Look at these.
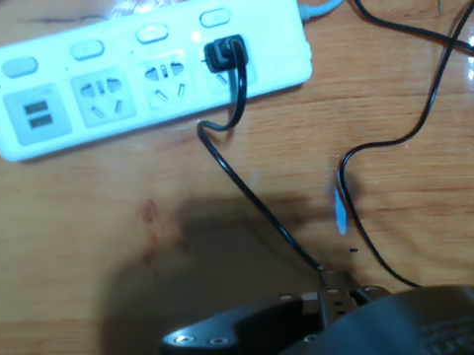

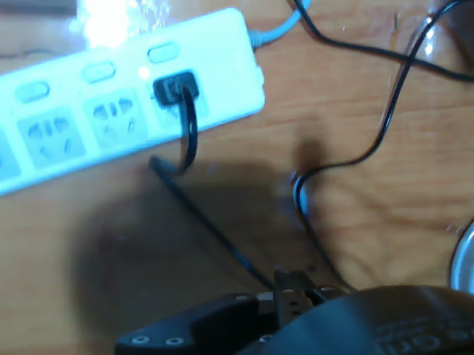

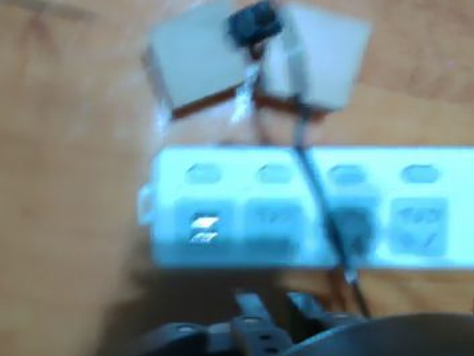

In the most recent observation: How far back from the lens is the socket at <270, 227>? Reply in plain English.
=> Around 14.4 in.
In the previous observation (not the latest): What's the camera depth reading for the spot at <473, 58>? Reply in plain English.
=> Around 14.4 in.
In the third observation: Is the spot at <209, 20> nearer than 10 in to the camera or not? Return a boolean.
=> False
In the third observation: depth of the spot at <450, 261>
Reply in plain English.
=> 14.8 in.
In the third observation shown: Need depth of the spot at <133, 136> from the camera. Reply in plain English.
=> 15.2 in or so.
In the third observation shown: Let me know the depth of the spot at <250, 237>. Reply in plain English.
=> I'd estimate 14.4 in.
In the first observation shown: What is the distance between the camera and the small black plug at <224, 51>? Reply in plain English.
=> Its depth is about 11.6 in.
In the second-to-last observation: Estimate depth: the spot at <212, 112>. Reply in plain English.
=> It's 11.6 in away.
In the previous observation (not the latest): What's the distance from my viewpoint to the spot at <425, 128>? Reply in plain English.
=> The depth is 14.5 in.
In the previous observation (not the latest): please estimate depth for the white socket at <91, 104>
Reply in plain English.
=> 10.9 in or so.
